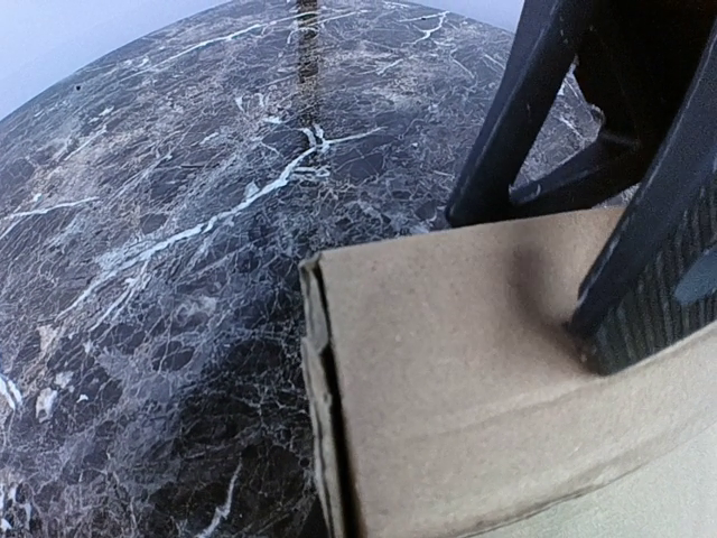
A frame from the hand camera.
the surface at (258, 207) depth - 20.1 centimeters.
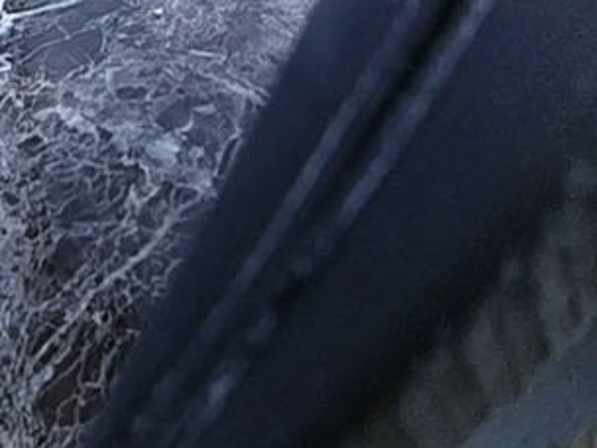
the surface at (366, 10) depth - 3.2 centimeters.
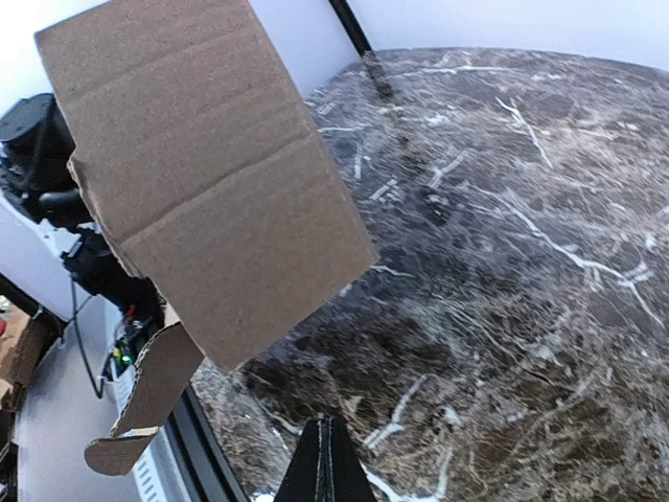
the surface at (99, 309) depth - 62.1 centimeters.
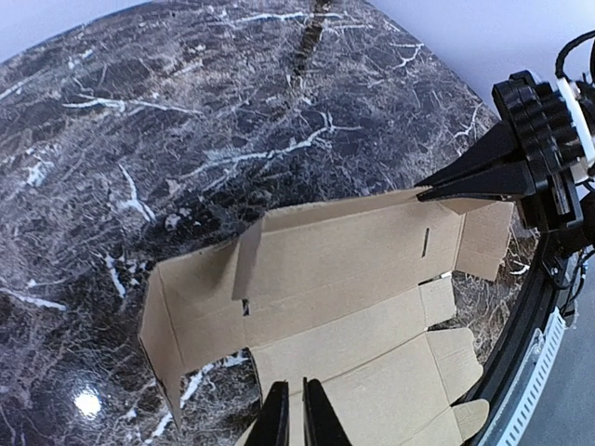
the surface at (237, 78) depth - 36.4 centimeters.
